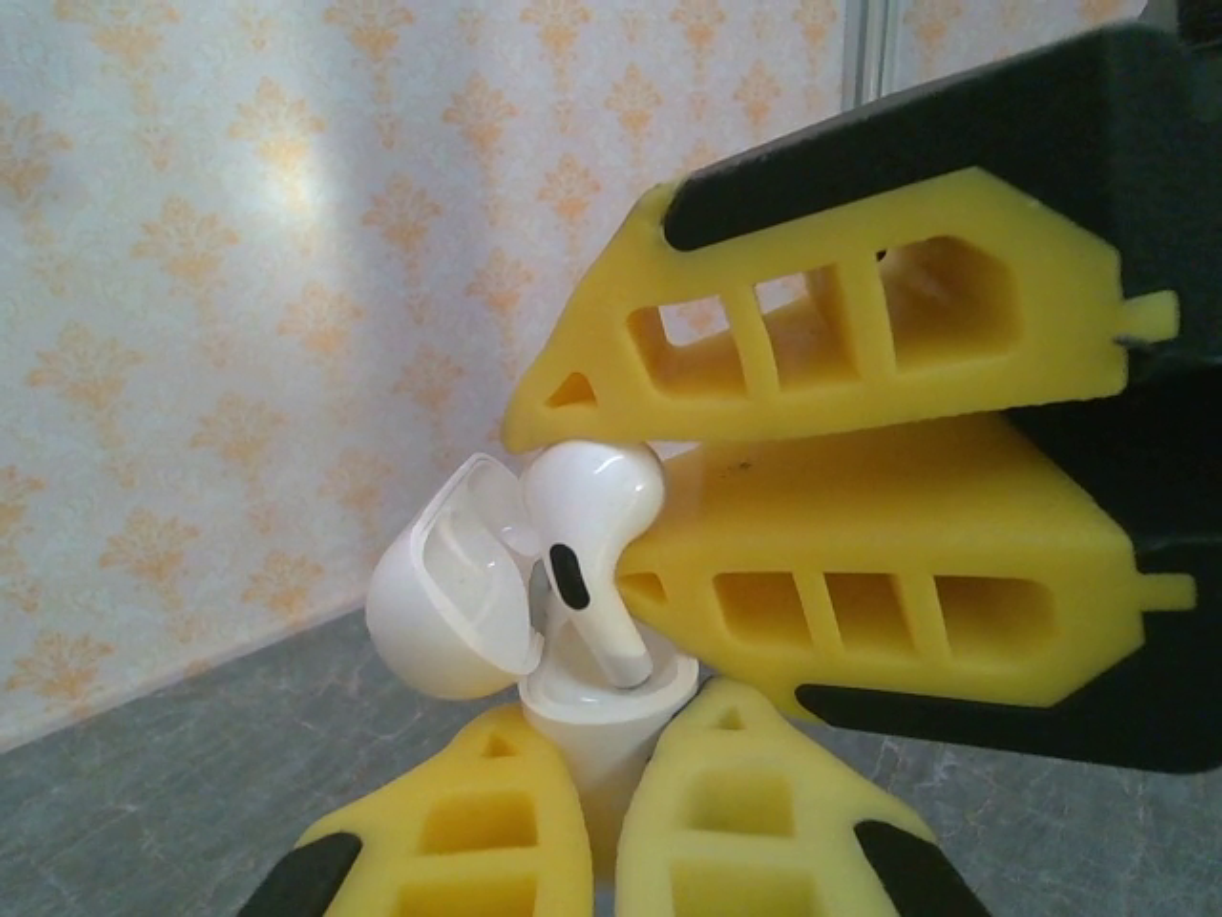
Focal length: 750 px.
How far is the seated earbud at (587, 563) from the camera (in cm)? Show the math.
Physical size: about 2.3 cm
Edges: (583, 639), (596, 443)
Apparent size = sqrt((596 - 583)^2 + (639 - 443)^2) = 196 px
Depth = focal length * physical size / apparent size = 750 * 2.3 / 196 = 8.8 cm
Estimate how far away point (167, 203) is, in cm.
45.0
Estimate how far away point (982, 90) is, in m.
0.052
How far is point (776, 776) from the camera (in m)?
0.069
